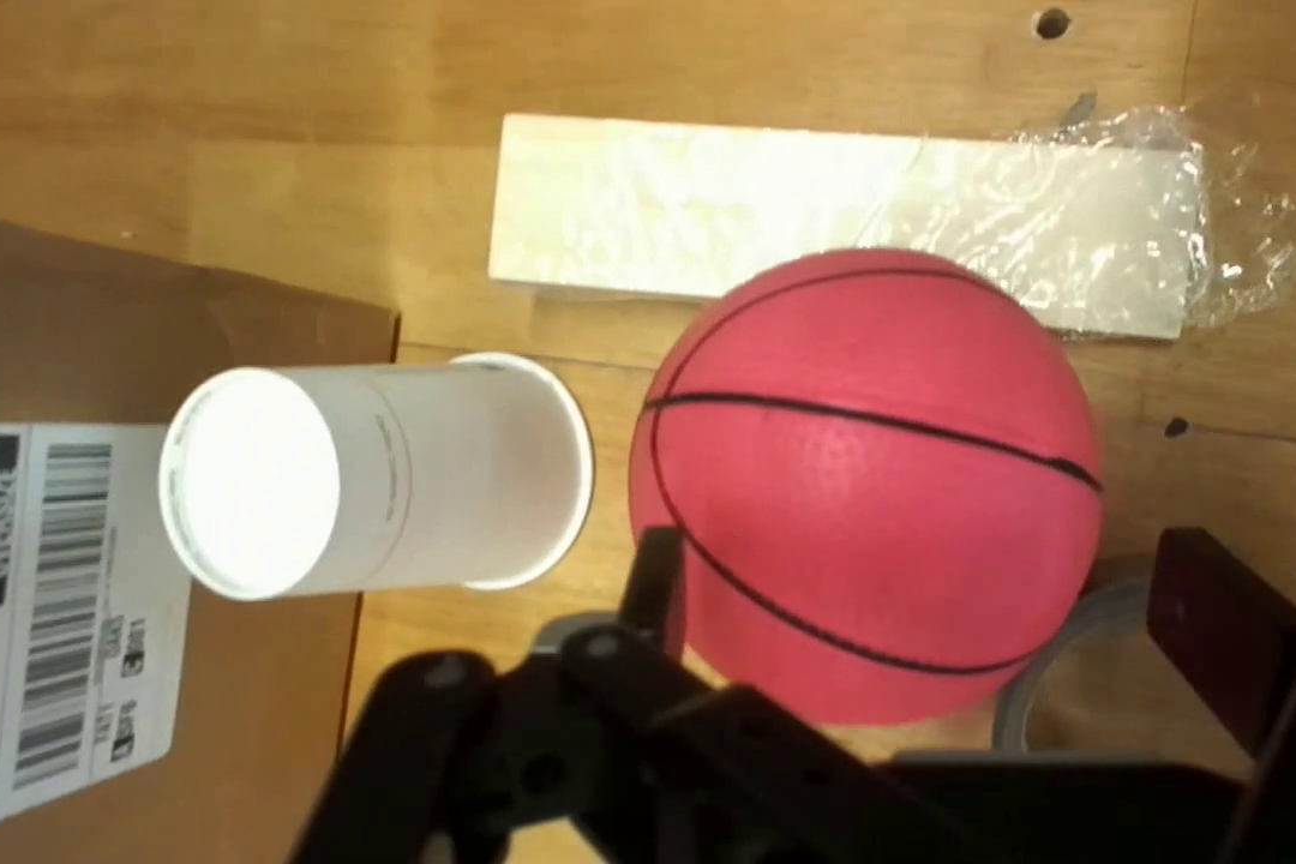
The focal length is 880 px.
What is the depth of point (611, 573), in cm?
31.7
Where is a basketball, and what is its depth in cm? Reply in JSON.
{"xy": [867, 448], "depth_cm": 16.1}
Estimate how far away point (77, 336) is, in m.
0.23
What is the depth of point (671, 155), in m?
0.28
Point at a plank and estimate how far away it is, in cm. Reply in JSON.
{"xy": [648, 208], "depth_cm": 27.8}
